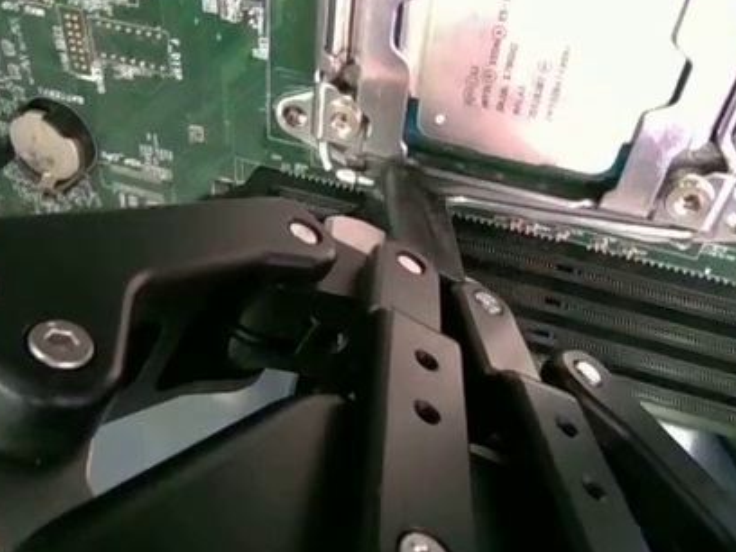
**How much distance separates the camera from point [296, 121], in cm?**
Point [296, 121] lies at roughly 16.0 centimeters from the camera.

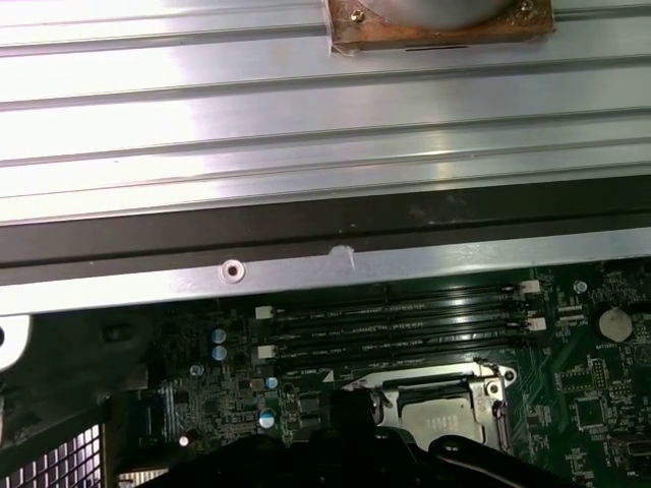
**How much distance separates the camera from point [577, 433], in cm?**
Point [577, 433] lies at roughly 23.0 centimeters from the camera.

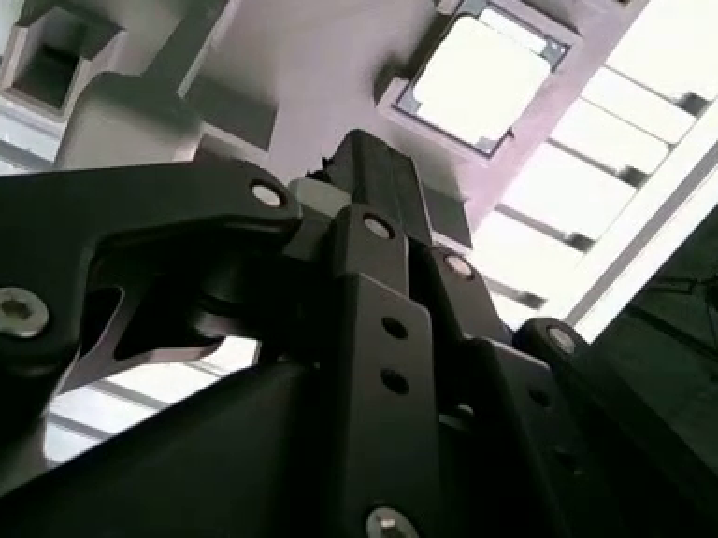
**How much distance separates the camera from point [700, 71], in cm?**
Point [700, 71] lies at roughly 31.1 centimeters from the camera.

